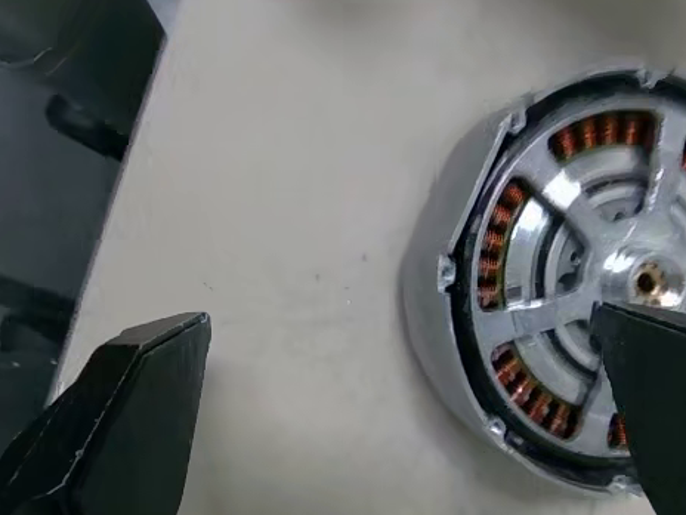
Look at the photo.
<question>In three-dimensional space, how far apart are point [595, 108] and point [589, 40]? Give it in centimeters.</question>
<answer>~4.0 centimeters</answer>
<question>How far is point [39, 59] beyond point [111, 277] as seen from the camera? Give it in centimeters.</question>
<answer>~18.1 centimeters</answer>
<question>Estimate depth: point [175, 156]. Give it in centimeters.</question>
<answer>~12.6 centimeters</answer>
